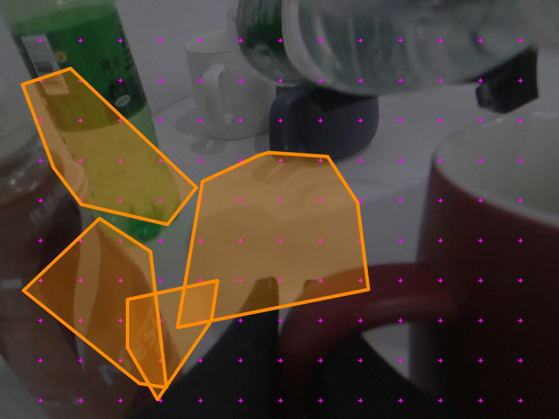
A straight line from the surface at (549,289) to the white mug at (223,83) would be 0.352 meters long.
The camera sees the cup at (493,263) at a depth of 0.068 meters.
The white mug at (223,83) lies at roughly 0.383 meters from the camera.
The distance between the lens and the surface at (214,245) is 0.294 meters.
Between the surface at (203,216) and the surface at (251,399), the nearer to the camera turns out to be the surface at (251,399).
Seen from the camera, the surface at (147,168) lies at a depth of 0.290 meters.
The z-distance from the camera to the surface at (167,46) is 0.501 meters.
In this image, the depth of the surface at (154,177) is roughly 0.297 meters.
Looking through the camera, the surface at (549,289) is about 0.062 meters away.
